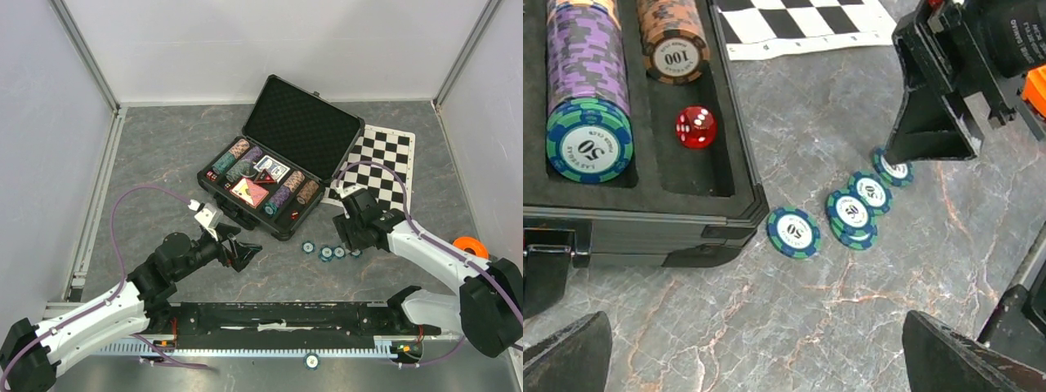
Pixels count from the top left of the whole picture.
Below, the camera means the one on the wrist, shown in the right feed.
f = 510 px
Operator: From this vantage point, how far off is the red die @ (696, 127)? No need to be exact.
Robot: It's about 0.29 meters away.
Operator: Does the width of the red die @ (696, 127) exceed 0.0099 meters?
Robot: yes
